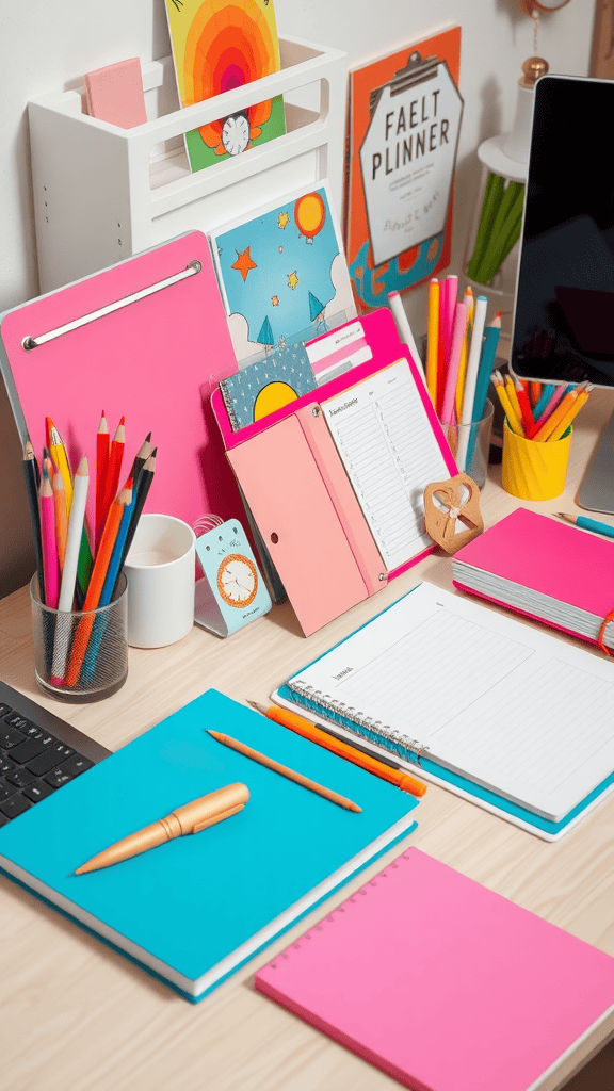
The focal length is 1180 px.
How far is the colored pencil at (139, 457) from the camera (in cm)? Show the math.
Opposite edges: (151, 436), (129, 478)
Actual size parallel to the image plane: about 3.5 cm
Size in pixels = sqrt((151 - 129)^2 + (478 - 436)^2) = 47 px
Distance = focal length * actual size / size in pixels = 1180 * 3.5 / 47 = 87.9 cm
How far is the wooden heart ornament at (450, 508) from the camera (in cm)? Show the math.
Opposite edges: (454, 476), (454, 553)
Actual size parallel to the image plane: about 7.5 cm
Size in pixels = 553 - 476 = 77 px
Distance = focal length * actual size / size in pixels = 1180 * 7.5 / 77 = 114.9 cm
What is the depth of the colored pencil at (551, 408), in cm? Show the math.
Opposite edges: (570, 383), (527, 437)
Actual size parallel to the image plane: about 7.2 cm
Size in pixels = sqrt((570 - 527)^2 + (437 - 383)^2) = 69 px
Distance = focal length * actual size / size in pixels = 1180 * 7.2 / 69 = 123.1 cm
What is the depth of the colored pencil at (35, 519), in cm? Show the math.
Opposite edges: (27, 440), (44, 595)
Actual size parallel to the image plane: about 11.5 cm
Size in pixels = sqrt((44 - 27)^2 + (595 - 440)^2) = 156 px
Distance = focal length * actual size / size in pixels = 1180 * 11.5 / 156 = 87.0 cm
